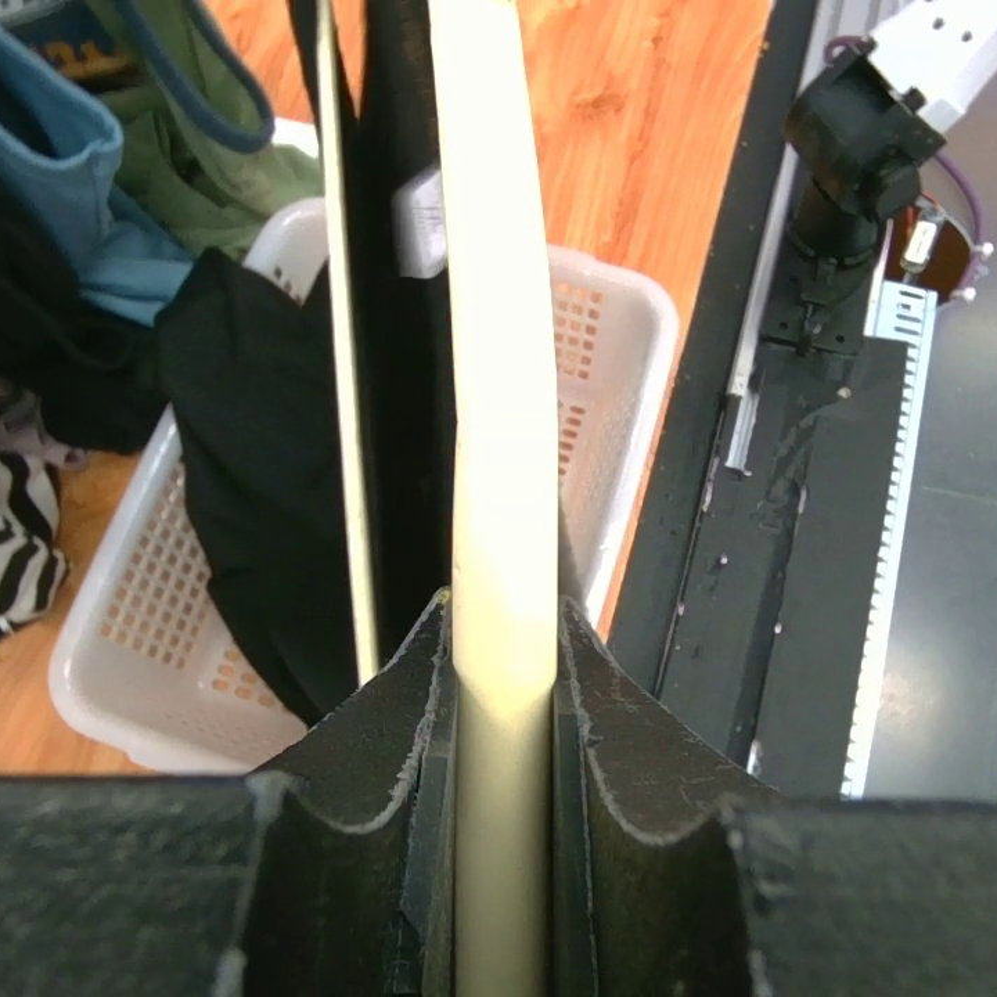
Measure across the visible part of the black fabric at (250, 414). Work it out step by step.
Physical span ≈ 25.3 cm
Edge pixels: (237, 264), (274, 691)
Span in the image = √((274 - 237)² + (691 - 264)²) = 429 px
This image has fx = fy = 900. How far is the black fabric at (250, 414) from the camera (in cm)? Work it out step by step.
Depth = focal length × physical span / span in the image = 900 × 25.3 / 429 = 53.1 cm
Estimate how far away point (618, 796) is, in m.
0.074
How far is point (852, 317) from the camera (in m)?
0.634
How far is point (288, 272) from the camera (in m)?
0.575
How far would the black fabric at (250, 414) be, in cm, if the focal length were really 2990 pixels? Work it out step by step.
Depth = focal length × physical span / span in the image = 2990 × 25.3 / 429 = 176.3 cm
